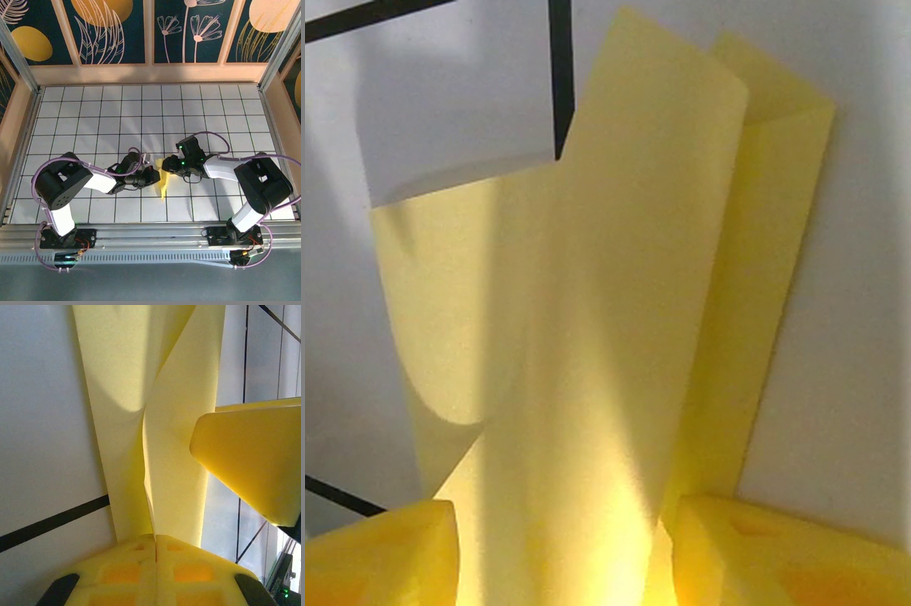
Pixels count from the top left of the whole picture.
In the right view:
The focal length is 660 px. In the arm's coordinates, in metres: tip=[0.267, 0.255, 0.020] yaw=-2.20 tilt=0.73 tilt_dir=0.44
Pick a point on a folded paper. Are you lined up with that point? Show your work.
Folded paper: pixel (601, 316)
Going straight down, the gripper lands at: (588, 517)
Gap right in the image ~ 0.003 m
Gap up in the image ~ 0.031 m
Image right, in the arm's axes = (cos(yaw), sin(yaw)) = (cos(-2.20), sin(-2.20)) = (-0.589, -0.808)
Image up, in the arm's axes = (-sin(yaw), cos(yaw)) = (0.808, -0.589)
Move = gap right * image right + gap up * image up = 0.003 * (-0.589, -0.808) + 0.031 * (0.808, -0.589) = (0.023, -0.021) m
Goal = tip + move = (0.267, 0.255) + (0.023, -0.021) = (0.290, 0.234) m
Length of the move = sqrt(0.023**2 + (-0.021)**2) = 0.031 m
Lined up (within 0.02 m)? 0.031 >= 0.02, so no
